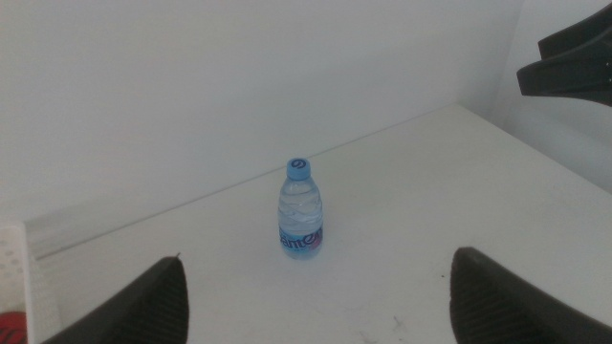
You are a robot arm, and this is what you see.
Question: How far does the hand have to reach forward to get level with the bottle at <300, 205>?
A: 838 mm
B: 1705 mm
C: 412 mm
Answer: C

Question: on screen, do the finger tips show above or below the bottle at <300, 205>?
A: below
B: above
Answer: A

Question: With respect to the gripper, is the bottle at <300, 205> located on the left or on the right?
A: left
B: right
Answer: A

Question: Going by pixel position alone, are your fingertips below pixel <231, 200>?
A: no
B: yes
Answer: B

